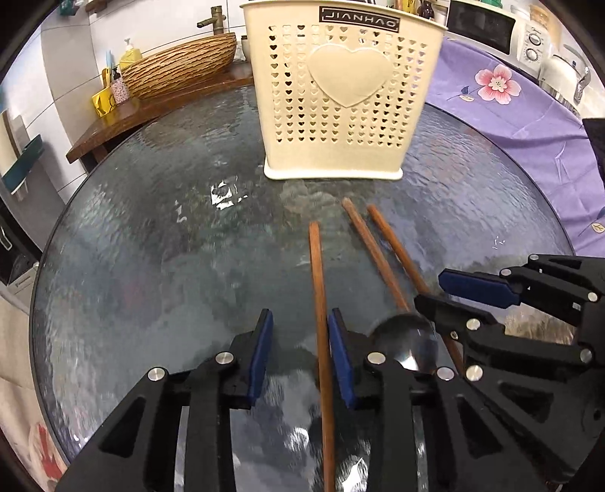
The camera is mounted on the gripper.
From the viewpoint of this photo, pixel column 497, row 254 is 15.7 centimeters away.
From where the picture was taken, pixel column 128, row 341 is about 11.8 centimeters away.
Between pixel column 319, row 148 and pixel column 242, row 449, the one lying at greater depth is pixel column 319, row 148.
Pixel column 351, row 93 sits 13.3 centimeters from the camera.
